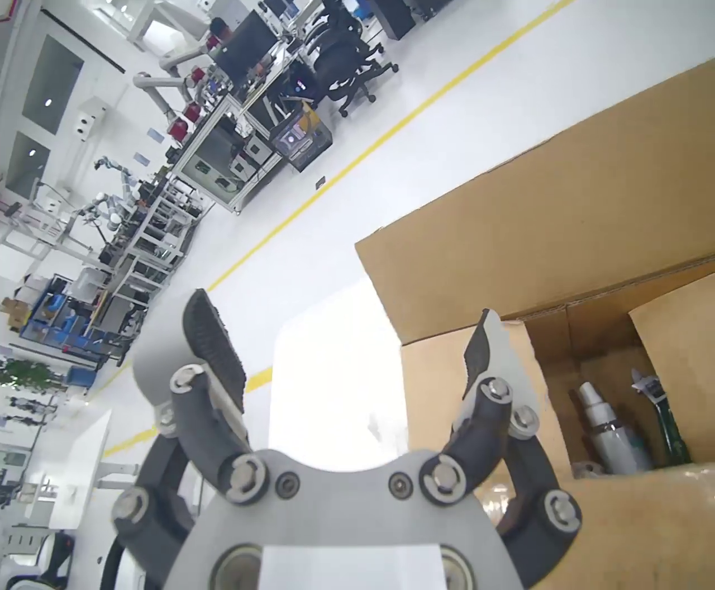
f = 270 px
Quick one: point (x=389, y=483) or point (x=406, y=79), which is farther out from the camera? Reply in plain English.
Given point (x=406, y=79) and point (x=389, y=483), the farther one from the lens is point (x=406, y=79).
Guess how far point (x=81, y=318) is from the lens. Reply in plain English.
From the viewpoint of this photo, point (x=81, y=318) is 4.45 meters away.
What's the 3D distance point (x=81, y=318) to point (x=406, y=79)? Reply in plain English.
The distance separating point (x=81, y=318) and point (x=406, y=79) is roughly 6.12 meters.
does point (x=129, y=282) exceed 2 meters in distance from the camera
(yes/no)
Yes
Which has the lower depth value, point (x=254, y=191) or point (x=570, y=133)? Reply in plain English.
In this photo, of point (x=254, y=191) and point (x=570, y=133), the one closer to the camera is point (x=570, y=133).
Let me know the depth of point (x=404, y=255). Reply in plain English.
The distance from the camera to point (x=404, y=255) is 0.26 meters.
